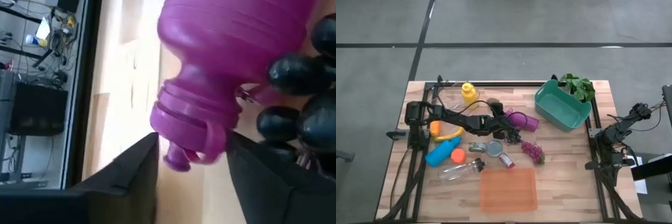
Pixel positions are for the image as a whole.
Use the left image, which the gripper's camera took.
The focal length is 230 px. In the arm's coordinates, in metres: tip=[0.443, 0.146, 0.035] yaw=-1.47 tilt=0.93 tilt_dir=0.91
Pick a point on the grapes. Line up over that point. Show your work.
Grapes: at (332, 105)
Going straight down, the gripper lands at: (194, 140)
Offset right in the image ≈ 0.055 m
Offset up in the image ≈ 0.009 m
Image right, in the arm's axes = (cos(yaw), sin(yaw)) = (cos(-1.47), sin(-1.47)) = (0.101, -0.995)
Image up, in the arm's axes = (-sin(yaw), cos(yaw)) = (0.995, 0.101)
Move = offset right · image right + offset up · image up = 0.055 · (0.101, -0.995) + 0.009 · (0.995, 0.101) = (0.015, -0.054) m
New position = tip + move = (0.443, 0.146) + (0.015, -0.054) = (0.458, 0.092) m
Distance to move = √(0.015² + (-0.054)²) = 0.056 m
Lined up already (within 0.02 m)? 0.056 ≥ 0.02, so no
